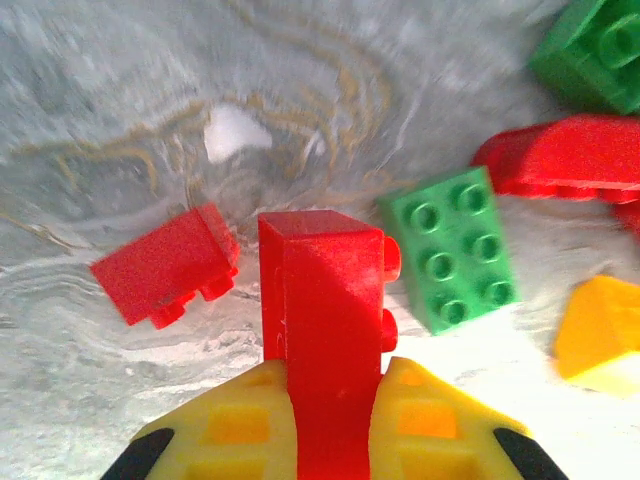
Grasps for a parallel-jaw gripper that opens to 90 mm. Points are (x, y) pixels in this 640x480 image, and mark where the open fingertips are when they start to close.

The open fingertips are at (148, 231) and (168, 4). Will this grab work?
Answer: No

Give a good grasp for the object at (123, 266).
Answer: [[143, 193], [225, 321]]

